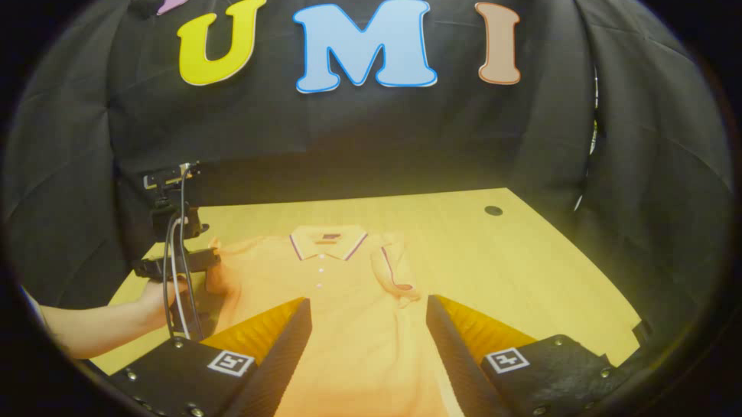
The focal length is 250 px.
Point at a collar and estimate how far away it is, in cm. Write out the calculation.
Position in the image: (307, 233)
Opposite edges: (292, 243), (361, 243)
Size in the image = 361 - 292 = 69 px
True size ≈ 15.1 cm
Depth = focal length × true size / size in the image = 250 × 15.1 / 69 = 54.7 cm
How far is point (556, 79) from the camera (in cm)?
49.6
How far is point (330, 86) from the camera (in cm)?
54.3
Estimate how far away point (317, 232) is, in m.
0.551
